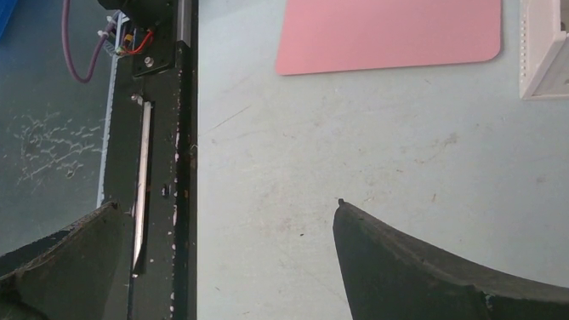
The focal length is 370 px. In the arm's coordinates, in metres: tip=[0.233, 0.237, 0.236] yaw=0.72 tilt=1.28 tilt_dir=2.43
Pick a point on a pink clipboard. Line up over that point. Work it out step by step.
Pink clipboard: pixel (385, 15)
Spot straight below the gripper: (333, 262)
Offset right in the image ~ 0.081 m
Offset up in the image ~ 0.252 m
Image right, in the arm's axes = (cos(yaw), sin(yaw)) = (cos(0.72), sin(0.72)) = (0.752, 0.659)
Image up, in the arm's axes = (-sin(yaw), cos(yaw)) = (-0.659, 0.752)
Move = offset right * image right + offset up * image up = 0.081 * (0.752, 0.659) + 0.252 * (-0.659, 0.752) = (-0.105, 0.243) m
Target = tip + move = (0.233, 0.237) + (-0.105, 0.243) = (0.128, 0.480) m
Distance to move = sqrt((-0.105)**2 + 0.243**2) = 0.265 m
Lined up to begin with (within 0.02 m)? 0.265 >= 0.02, so no
